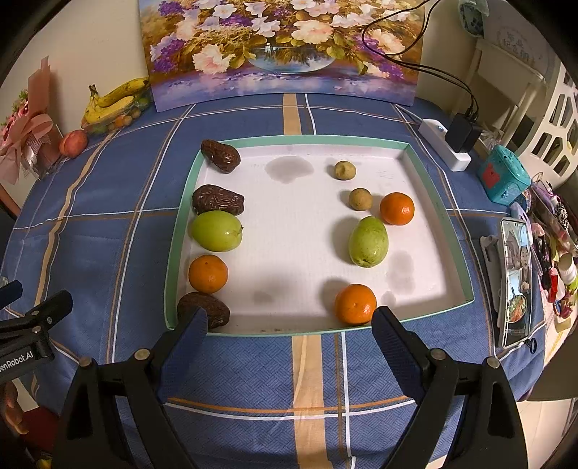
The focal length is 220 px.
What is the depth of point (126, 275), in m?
0.205
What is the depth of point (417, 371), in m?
0.059
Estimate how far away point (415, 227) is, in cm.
22.9
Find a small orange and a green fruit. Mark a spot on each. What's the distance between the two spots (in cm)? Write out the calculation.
Small orange: pixel (207, 271), depth ≈ 17.8 cm
Green fruit: pixel (368, 240), depth ≈ 18.3 cm
Difference in the image plane ≈ 13.9 cm
Depth difference = 18.3 - 17.8 = 0.5 cm
Straight-line distance = sqrt(difference in the image plane^2 + depth difference^2) = sqrt(13.9^2 + 0.5^2) = 13.9 cm
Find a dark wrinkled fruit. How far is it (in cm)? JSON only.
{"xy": [225, 157], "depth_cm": 24.0}
